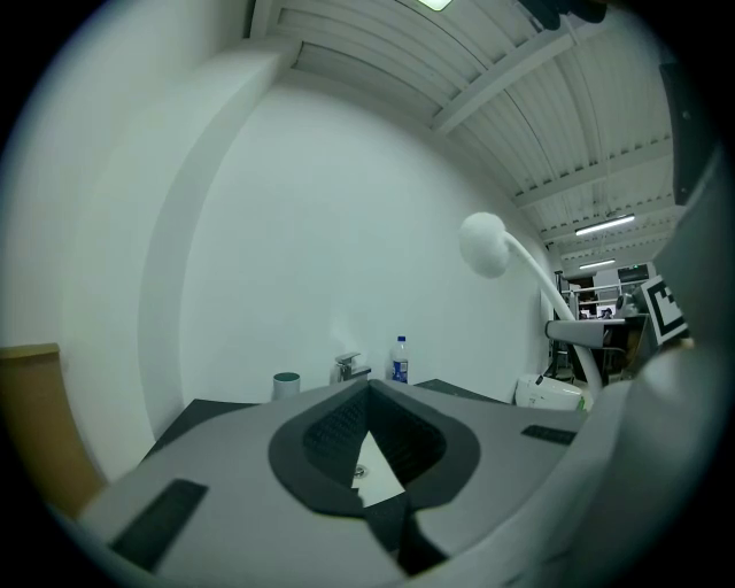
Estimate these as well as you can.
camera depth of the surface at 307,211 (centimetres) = 63.6
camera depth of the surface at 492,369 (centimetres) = 120.5
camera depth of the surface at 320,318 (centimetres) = 63.6
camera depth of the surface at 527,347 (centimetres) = 169.4
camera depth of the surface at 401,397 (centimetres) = 7.9
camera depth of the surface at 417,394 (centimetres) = 8.0
